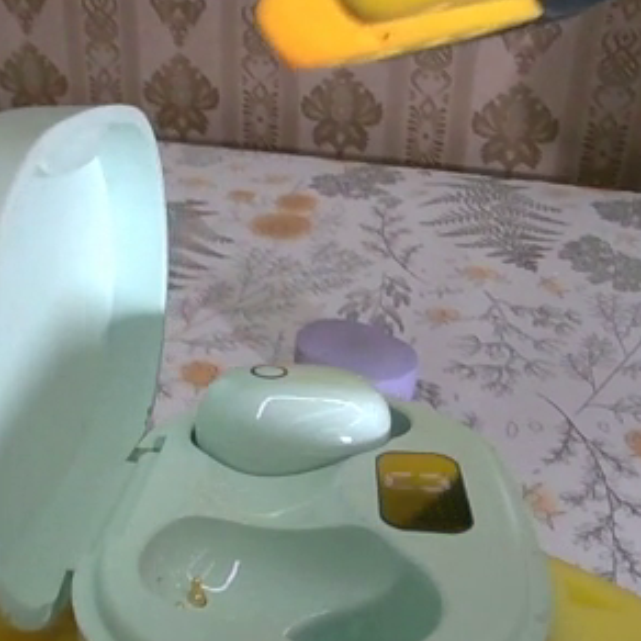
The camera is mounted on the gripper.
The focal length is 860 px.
the seated earbud located at (x=268, y=418) physical width: 1 cm
the mint charging case located at (x=25, y=481) camera range: 7 cm
range the seated earbud located at (x=268, y=418) to the lid located at (x=12, y=334): 3 cm
the seated earbud located at (x=268, y=418) depth from viewpoint: 9 cm
the lid located at (x=12, y=334) range from camera: 7 cm
